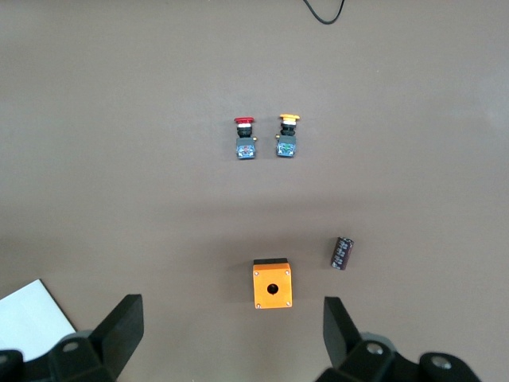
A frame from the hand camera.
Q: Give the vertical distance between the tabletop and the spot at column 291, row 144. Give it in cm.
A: roughly 2.8 cm
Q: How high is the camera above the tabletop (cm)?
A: roughly 62.2 cm
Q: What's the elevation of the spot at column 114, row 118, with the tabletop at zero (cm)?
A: roughly 0.0 cm
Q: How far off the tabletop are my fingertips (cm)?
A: roughly 46.8 cm
